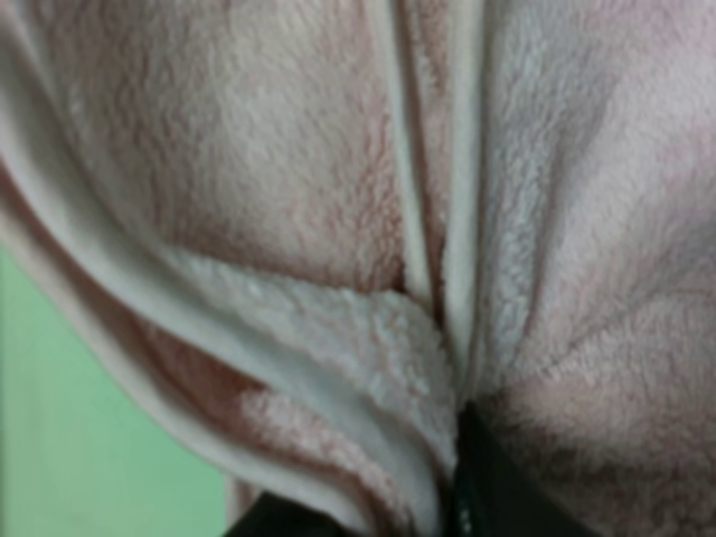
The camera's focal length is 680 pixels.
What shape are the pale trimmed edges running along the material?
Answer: Long, narrow strips
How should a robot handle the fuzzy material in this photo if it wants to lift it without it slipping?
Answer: Pinch a gathered fold firmly and lift slowly so the soft cloth doesn't slide free.
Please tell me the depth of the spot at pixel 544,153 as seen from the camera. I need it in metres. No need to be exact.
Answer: 0.12
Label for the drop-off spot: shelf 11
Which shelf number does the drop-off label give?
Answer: Shelf 11
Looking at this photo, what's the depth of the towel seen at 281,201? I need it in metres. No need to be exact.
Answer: 0.12
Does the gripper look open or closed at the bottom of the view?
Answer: It looks closed, with the fabric bunched together at its dark tips.
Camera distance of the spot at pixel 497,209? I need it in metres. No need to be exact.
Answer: 0.12
